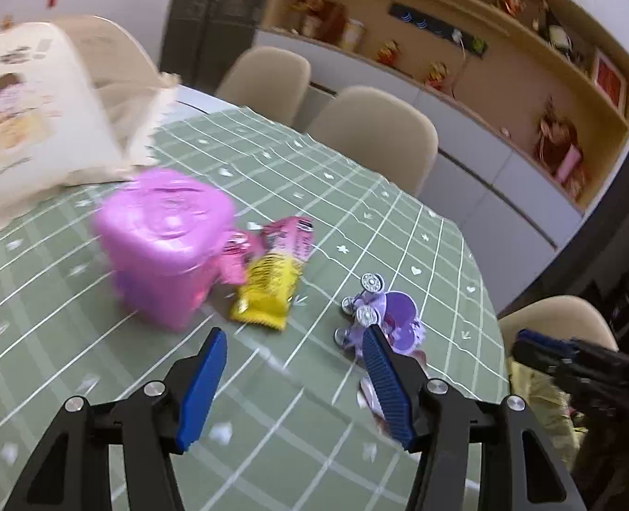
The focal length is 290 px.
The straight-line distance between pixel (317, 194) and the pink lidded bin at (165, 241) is twenty-nine centimetres.
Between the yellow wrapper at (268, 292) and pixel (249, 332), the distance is four centimetres.
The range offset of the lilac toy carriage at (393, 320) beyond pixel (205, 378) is seventeen centimetres.
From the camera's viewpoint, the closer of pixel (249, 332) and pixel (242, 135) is pixel (249, 332).
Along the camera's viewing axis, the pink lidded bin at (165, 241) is fourteen centimetres out.
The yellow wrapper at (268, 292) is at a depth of twenty-three centimetres.
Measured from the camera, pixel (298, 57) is ninety-two centimetres away.
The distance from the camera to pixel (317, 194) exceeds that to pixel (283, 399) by twenty-one centimetres.
